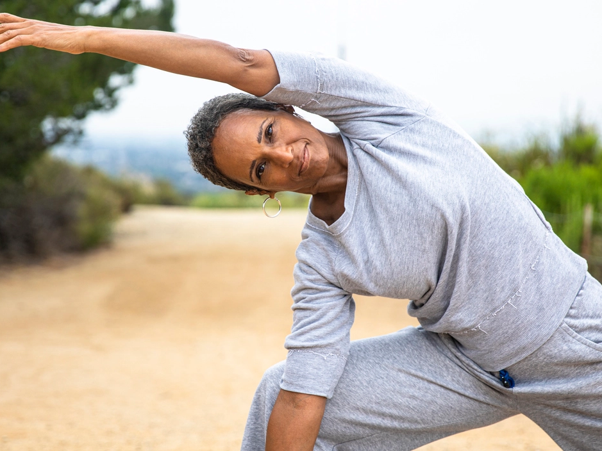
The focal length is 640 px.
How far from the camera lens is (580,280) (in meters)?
1.65

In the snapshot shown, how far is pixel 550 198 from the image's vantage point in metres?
5.75

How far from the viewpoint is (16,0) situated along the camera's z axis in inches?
203

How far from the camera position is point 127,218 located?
10282 millimetres

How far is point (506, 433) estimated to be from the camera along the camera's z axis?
3253mm

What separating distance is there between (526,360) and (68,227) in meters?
6.77

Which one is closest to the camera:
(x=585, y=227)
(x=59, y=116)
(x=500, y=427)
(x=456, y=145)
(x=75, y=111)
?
(x=456, y=145)

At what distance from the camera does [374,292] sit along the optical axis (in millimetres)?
1579

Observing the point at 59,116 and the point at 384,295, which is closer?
the point at 384,295

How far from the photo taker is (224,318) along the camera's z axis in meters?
5.60

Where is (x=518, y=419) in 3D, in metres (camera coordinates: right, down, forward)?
(1.19, 1.06, 3.49)

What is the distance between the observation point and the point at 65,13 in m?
5.76

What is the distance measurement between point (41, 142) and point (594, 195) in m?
5.49

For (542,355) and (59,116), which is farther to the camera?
(59,116)

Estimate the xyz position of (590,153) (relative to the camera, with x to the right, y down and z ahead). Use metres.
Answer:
(3.27, -0.81, 7.19)

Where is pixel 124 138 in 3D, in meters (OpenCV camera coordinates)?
(-9.24, -4.54, 33.46)

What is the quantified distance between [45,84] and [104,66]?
1.61m

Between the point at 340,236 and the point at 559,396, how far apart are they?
714 millimetres

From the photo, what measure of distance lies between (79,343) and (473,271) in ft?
13.0

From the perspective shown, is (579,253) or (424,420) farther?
(579,253)

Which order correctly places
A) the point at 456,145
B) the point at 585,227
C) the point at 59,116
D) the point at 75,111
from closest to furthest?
1. the point at 456,145
2. the point at 585,227
3. the point at 59,116
4. the point at 75,111

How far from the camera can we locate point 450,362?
5.68 ft

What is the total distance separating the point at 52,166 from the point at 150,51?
702 centimetres
